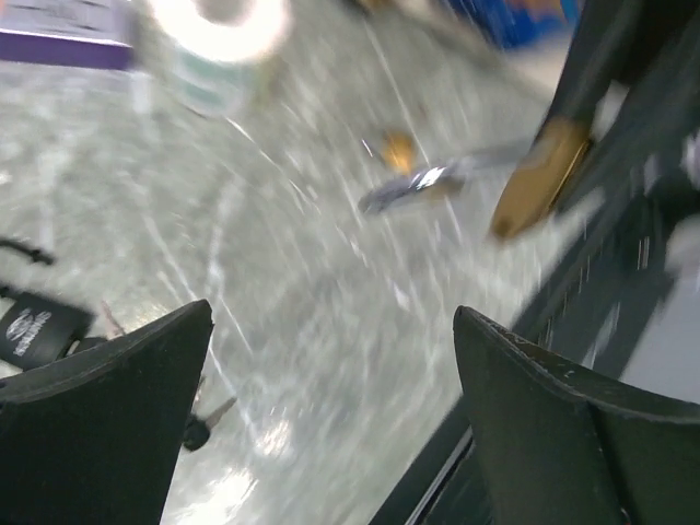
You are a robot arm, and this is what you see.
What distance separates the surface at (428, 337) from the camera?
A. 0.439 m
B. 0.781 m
A

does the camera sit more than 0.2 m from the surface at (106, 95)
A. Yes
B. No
A

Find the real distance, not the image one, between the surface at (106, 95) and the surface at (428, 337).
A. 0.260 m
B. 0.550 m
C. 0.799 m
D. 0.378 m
D

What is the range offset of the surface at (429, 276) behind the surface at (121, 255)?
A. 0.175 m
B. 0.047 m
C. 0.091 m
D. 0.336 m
C

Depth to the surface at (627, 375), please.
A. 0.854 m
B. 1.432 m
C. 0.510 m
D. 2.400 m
C

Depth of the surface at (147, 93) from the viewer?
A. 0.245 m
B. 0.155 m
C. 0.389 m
C

